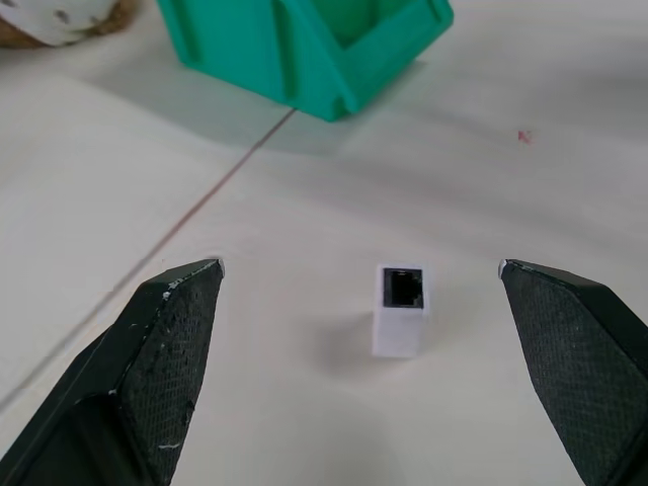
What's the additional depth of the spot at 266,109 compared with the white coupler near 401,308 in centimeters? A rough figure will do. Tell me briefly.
13 cm.

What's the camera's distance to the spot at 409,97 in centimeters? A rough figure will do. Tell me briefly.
26 cm from the camera.

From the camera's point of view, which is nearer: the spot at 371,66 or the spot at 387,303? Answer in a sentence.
Pretty sure it's the spot at 387,303.

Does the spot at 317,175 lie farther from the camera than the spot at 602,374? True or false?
true

